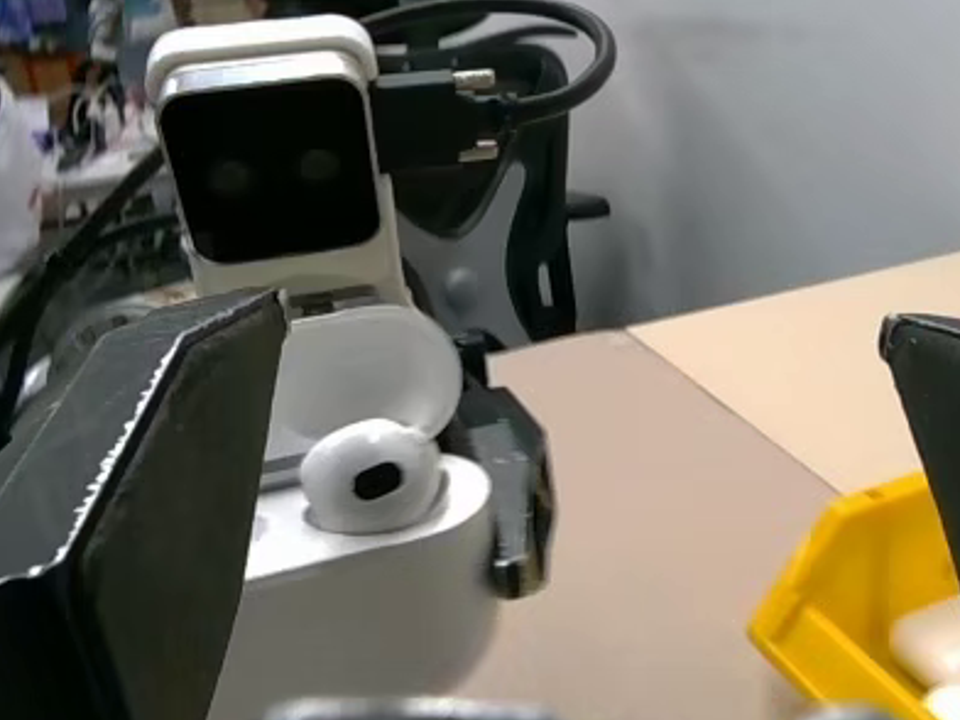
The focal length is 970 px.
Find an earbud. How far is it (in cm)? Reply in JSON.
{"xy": [371, 476], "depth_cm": 17.6}
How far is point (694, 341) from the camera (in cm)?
72.1
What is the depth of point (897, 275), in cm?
81.2
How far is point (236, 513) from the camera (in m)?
0.081
